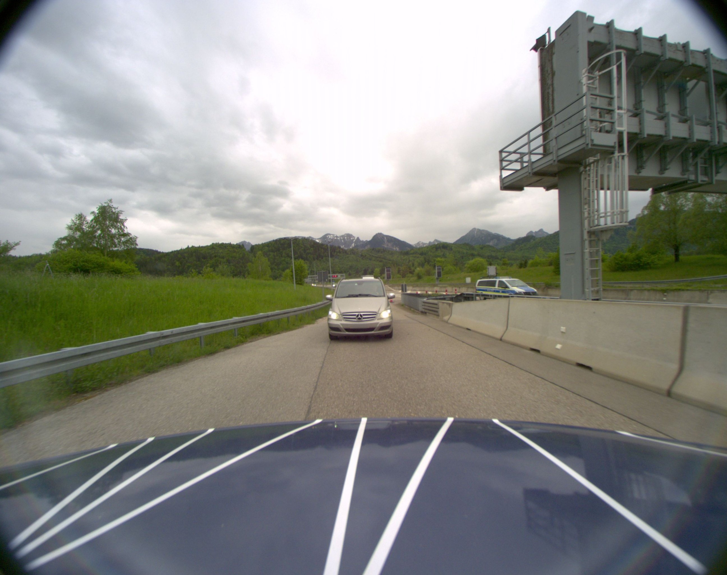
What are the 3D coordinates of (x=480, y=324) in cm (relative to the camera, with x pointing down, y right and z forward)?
(106, 363, 802)

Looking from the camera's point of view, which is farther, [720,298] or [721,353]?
[720,298]

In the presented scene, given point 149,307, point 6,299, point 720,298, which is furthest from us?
point 720,298

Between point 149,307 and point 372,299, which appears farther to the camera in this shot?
point 149,307

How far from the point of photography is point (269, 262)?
62.5 meters

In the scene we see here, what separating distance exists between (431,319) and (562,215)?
22.1ft

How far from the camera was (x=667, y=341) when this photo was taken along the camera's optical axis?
11.1 feet

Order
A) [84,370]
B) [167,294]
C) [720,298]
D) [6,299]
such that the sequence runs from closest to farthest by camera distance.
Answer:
1. [84,370]
2. [6,299]
3. [167,294]
4. [720,298]

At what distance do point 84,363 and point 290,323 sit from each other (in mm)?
7618

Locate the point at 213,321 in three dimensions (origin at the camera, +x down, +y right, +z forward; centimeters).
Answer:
(117, -562, 948)

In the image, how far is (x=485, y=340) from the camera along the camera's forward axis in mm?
7400

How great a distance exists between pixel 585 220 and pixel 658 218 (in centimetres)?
4696

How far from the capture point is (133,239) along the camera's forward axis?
110ft

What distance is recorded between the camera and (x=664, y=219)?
3776 centimetres

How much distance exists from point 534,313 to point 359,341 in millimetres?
4597

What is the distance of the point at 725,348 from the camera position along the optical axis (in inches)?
113

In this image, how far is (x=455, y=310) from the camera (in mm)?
9870

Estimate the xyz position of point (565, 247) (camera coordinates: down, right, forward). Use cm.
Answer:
(-130, 607, 775)

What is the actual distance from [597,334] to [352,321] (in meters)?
4.97

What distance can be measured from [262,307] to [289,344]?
7854 millimetres

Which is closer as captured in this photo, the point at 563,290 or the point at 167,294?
the point at 563,290

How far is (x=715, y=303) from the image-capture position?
1398 cm

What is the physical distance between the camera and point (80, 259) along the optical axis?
15997mm
